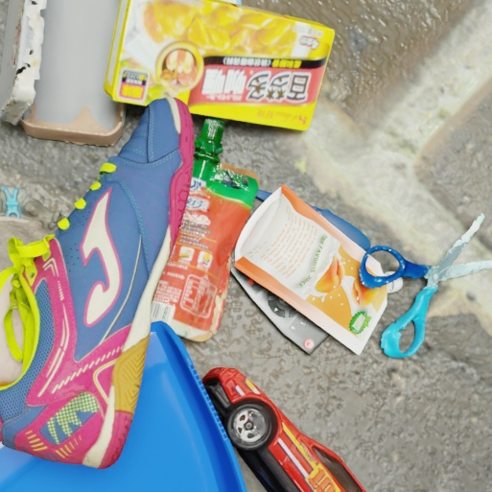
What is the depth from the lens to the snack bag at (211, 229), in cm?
61.0
